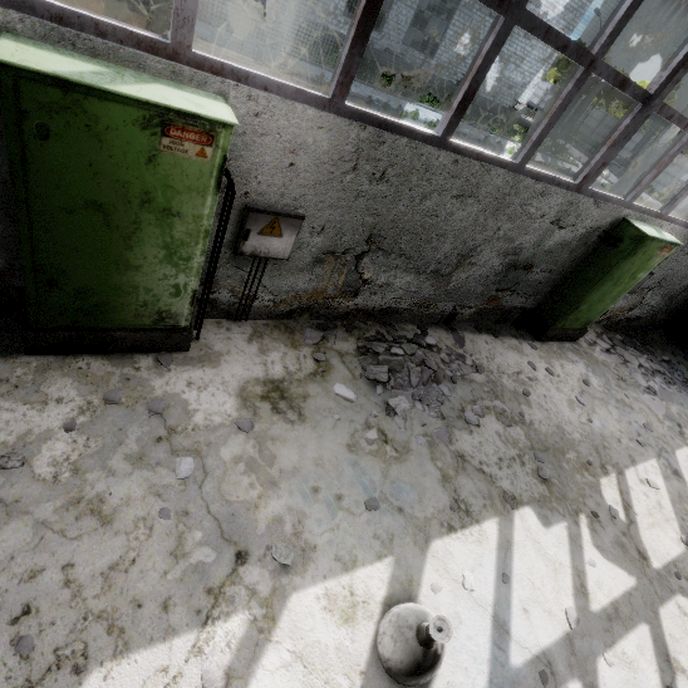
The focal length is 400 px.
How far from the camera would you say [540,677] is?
360cm

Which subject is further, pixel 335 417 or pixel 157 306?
pixel 335 417

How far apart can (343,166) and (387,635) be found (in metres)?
4.06

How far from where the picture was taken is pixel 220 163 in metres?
2.95

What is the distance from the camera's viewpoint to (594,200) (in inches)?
230

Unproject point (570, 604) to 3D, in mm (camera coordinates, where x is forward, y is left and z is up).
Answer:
(4204, -2253, -2583)

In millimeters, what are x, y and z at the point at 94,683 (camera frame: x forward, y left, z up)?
(2493, 1497, -2025)

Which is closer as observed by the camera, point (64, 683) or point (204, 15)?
point (64, 683)

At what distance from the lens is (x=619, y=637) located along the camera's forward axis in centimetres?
418

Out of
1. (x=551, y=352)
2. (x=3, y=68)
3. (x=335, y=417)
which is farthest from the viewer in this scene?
(x=551, y=352)

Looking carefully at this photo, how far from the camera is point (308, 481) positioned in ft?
12.9

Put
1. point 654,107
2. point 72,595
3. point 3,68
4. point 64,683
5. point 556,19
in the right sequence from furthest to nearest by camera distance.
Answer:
point 556,19 → point 654,107 → point 72,595 → point 64,683 → point 3,68

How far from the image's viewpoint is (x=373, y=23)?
3.05 meters

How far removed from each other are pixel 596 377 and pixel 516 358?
1.98 meters

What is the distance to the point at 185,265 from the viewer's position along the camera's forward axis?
353 centimetres

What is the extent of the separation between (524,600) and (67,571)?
3912mm

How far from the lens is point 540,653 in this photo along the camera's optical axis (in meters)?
3.74

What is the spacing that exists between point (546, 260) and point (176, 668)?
6.86 meters

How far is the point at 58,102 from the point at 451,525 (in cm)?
476

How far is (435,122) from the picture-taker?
19188 mm

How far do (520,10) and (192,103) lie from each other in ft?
9.77

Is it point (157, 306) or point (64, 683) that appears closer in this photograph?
point (64, 683)

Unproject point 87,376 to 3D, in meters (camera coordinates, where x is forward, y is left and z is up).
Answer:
(3.72, 2.40, -0.29)
